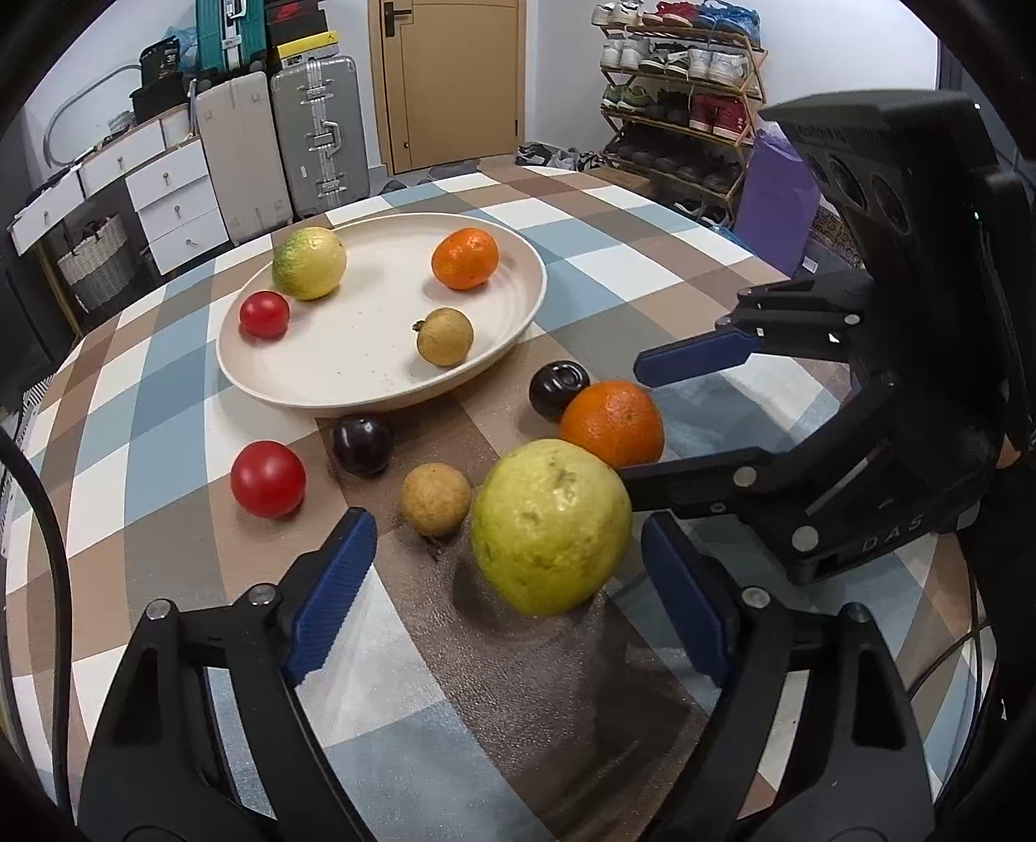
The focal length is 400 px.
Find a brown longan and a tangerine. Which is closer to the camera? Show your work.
Brown longan: at (446, 336), depth ≈ 17.9 cm
Tangerine: at (465, 258), depth ≈ 21.9 cm
Compare the depths: 17.9 < 21.9
Answer: brown longan
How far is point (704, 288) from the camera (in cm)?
26.1
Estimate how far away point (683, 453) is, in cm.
16.5
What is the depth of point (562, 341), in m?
0.216
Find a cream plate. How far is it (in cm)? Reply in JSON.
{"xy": [309, 381], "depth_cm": 19.0}
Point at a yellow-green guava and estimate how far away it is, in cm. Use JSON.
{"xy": [309, 261], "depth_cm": 20.9}
